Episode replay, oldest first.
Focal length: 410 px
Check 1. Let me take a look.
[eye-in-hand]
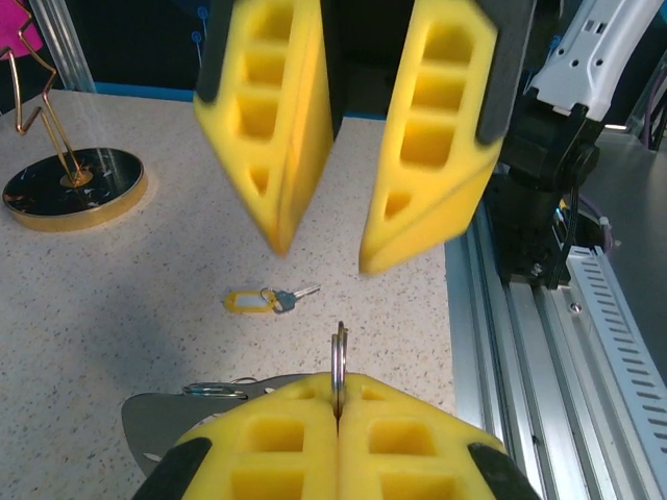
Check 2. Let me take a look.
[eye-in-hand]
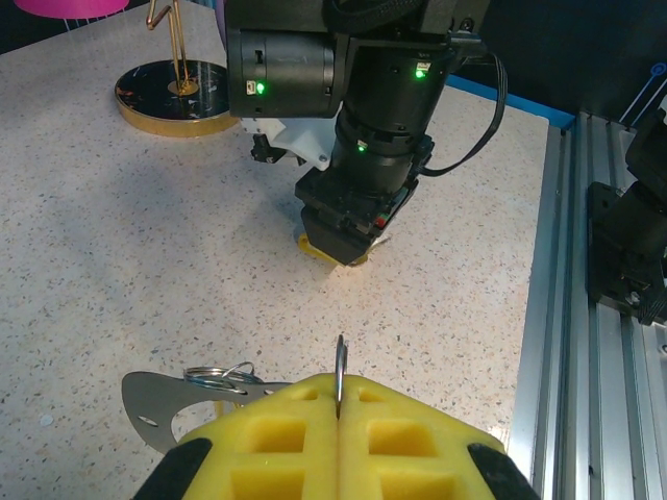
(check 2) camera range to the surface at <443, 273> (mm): 379
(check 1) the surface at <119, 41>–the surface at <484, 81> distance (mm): 857
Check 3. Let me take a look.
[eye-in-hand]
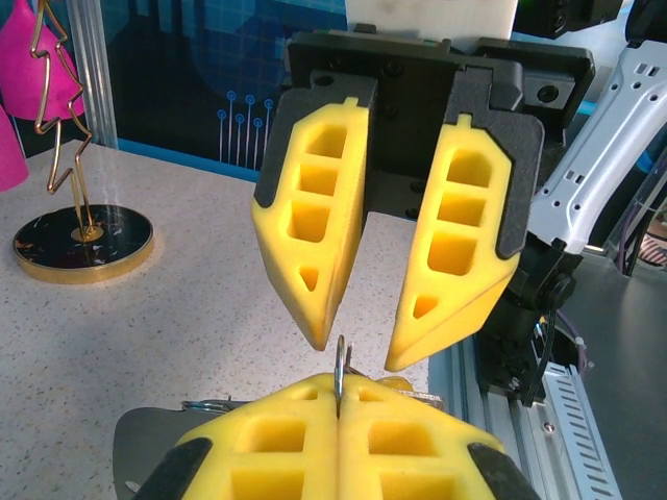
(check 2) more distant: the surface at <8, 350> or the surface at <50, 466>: surface at <8, 350>
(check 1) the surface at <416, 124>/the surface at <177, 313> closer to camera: surface at <416, 124>
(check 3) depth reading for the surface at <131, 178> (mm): 694
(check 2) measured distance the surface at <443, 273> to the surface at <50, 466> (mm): 322
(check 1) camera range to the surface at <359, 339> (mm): 357
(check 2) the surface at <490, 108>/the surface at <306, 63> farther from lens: surface at <490, 108>
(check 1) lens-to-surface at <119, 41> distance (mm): 740
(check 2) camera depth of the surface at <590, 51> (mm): 593
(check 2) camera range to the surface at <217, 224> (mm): 381
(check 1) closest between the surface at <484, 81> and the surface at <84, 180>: surface at <484, 81>
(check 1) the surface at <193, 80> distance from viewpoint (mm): 766
